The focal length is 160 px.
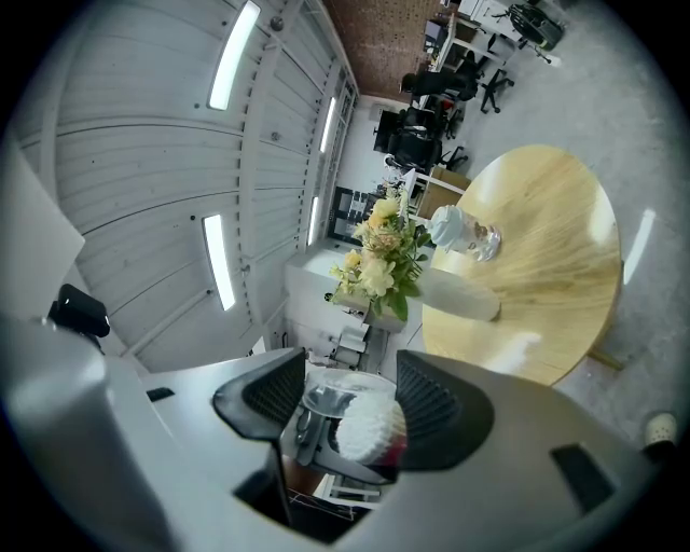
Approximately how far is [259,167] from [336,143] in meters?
2.876

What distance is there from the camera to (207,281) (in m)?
1.748

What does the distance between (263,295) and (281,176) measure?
2460 millimetres

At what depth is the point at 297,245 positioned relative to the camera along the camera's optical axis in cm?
429.2

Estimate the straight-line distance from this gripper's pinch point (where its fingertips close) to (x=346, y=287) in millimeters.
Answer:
185

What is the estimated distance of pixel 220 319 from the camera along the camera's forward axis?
2117 millimetres

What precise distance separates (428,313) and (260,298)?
3.447 m

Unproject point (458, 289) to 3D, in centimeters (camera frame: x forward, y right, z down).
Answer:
(23.2, 17.2, 2.7)

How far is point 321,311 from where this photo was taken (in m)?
4.161

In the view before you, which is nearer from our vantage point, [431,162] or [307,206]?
[431,162]

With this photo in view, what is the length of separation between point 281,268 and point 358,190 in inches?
118.79

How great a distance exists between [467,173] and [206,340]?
4.347 m

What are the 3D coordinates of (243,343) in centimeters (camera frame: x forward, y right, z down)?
(268.6, -209.8, 137.5)

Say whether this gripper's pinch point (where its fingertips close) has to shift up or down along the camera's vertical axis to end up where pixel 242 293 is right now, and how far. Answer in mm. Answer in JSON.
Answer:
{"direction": "down", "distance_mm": 318}

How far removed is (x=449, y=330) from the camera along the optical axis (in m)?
0.375

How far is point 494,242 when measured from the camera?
0.267 meters

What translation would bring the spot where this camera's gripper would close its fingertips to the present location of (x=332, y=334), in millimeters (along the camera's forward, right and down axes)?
(4342, -514, 1712)

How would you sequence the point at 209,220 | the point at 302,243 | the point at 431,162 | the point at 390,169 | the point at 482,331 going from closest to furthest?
the point at 482,331
the point at 209,220
the point at 431,162
the point at 390,169
the point at 302,243

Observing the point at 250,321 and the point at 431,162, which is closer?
the point at 431,162

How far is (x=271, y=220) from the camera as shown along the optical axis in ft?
9.252

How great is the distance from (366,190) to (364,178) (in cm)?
34.3

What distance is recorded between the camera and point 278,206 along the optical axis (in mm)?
2886

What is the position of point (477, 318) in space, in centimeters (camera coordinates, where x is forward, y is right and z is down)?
(24.6, 22.8, 8.3)

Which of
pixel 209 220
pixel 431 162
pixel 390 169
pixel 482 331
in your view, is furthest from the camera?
pixel 390 169

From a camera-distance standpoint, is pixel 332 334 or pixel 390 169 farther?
pixel 332 334

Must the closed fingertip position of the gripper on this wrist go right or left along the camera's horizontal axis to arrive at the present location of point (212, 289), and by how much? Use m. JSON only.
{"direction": "left", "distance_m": 1.914}

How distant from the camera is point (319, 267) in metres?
3.993
